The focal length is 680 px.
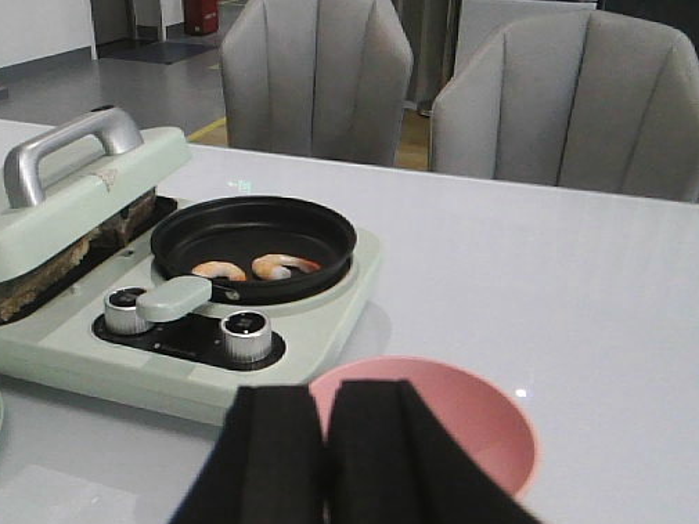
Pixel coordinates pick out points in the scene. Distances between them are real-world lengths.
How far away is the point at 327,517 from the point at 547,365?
1.565 ft

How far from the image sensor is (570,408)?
495 millimetres

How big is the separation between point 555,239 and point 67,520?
55.3 cm

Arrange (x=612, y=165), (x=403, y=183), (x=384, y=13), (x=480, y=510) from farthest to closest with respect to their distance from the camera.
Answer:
1. (x=384, y=13)
2. (x=612, y=165)
3. (x=403, y=183)
4. (x=480, y=510)

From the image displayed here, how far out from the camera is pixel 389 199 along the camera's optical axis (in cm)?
82.5

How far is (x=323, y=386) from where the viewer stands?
15.87 inches

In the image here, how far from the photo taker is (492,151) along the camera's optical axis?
130.0 cm

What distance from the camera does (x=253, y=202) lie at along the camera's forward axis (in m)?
0.60

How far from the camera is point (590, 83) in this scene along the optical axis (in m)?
1.26

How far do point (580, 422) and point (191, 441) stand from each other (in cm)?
26.3

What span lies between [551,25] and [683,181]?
370 mm

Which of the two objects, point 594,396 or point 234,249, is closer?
point 594,396

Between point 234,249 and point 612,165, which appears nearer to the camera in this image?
point 234,249

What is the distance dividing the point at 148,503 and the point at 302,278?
17.6 centimetres

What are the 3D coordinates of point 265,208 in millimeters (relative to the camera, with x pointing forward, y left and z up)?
(605, 76, 48)

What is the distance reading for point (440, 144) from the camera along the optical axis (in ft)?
4.14

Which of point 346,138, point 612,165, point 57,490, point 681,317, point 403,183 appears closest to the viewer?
point 57,490

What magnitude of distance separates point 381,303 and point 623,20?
922mm

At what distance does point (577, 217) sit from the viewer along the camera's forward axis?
801 millimetres

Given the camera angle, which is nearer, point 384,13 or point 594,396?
point 594,396

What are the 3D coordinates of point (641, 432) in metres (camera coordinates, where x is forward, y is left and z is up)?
(0.476, -0.195, -0.114)

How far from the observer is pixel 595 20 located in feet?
4.16

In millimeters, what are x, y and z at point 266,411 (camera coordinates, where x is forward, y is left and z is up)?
(101, 12, -22)
